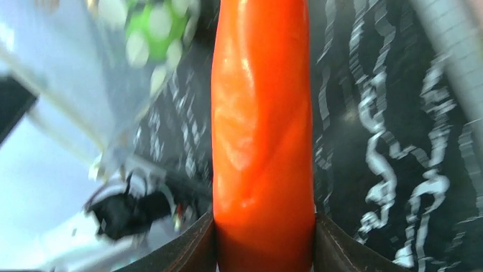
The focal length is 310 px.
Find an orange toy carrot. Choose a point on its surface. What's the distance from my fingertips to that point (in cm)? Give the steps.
Where the fingertips would meet: pixel (266, 214), depth ≈ 14.9 cm
Orange toy carrot: pixel (261, 106), depth ≈ 10.5 cm
Forward = object depth - fingertip depth = 10.5 - 14.9 = -4.4 cm
Right of the fingertips ≈ -0.1 cm
Down from the fingertips ≈ -4.2 cm
Distance = sqrt(forward^2 + right^2 + down^2) = sqrt((-4.4)^2 + (-0.1)^2 + (-4.2)^2) = 6.1 cm
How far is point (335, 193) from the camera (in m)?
0.311
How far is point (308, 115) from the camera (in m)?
0.115
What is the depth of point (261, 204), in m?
0.113
